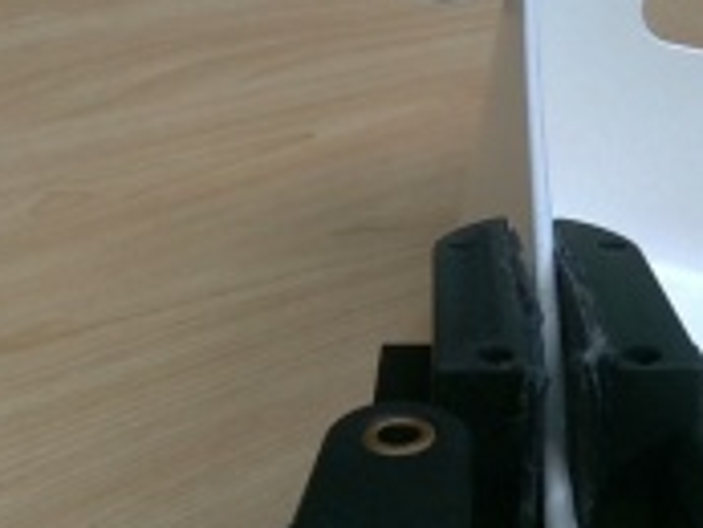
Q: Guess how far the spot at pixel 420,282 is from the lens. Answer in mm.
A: 307
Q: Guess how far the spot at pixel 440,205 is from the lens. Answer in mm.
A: 341
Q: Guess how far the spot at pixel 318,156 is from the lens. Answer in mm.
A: 357
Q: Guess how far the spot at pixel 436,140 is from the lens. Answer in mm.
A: 374
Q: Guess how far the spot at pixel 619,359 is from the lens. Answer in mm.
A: 74
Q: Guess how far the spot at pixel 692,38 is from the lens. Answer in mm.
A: 478
